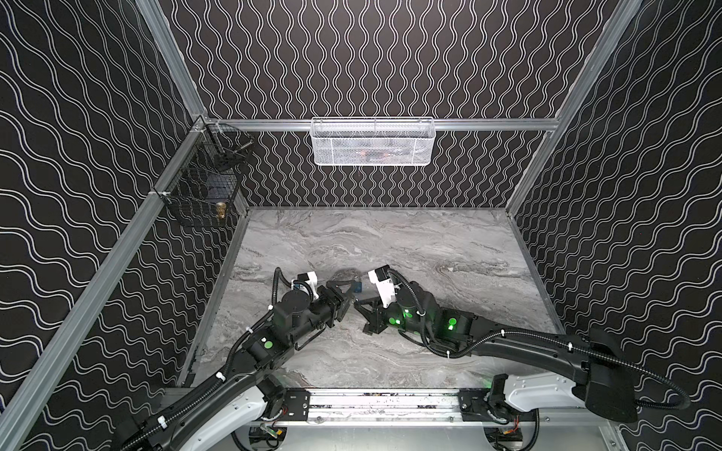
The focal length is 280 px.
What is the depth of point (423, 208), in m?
1.26
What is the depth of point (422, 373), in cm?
81.5
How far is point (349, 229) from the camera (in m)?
1.15
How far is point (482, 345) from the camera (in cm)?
50.3
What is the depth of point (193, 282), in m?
0.92
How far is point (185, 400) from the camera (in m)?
0.46
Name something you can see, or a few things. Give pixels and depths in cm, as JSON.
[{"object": "brass padlock in basket", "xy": [220, 206], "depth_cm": 81.8}, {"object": "aluminium base rail", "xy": [332, 406], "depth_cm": 77.2}]
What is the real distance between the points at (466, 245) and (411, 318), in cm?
65.6
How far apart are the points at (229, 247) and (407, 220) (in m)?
0.75
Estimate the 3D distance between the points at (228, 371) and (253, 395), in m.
0.17
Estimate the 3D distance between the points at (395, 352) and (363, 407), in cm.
17.3
